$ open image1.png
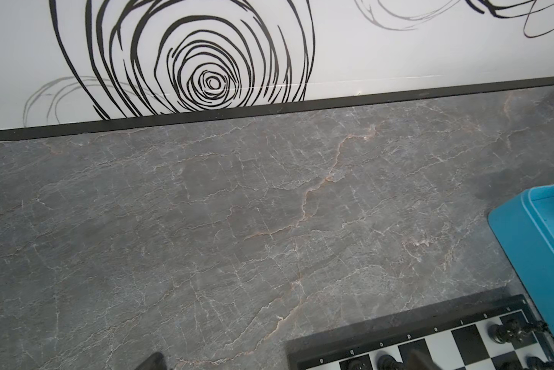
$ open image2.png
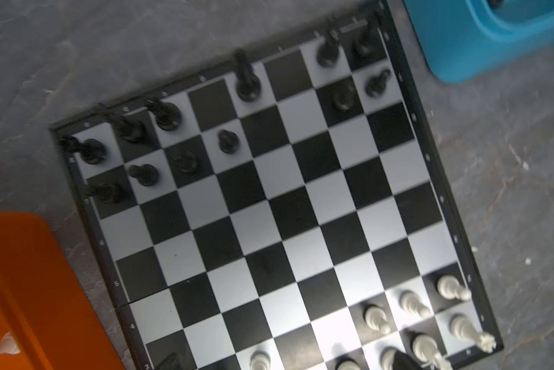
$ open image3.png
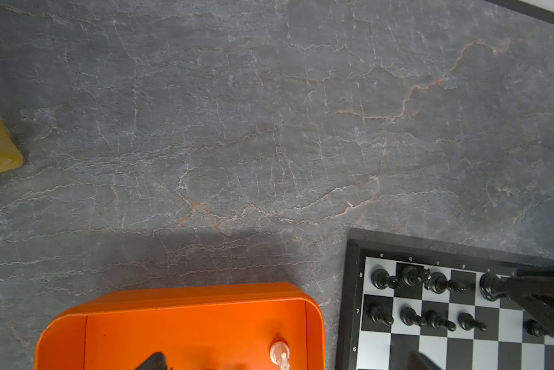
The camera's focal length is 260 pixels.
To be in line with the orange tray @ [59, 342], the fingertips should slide 6.0 inches left.
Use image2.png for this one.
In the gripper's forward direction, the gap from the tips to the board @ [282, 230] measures 4.5 inches.
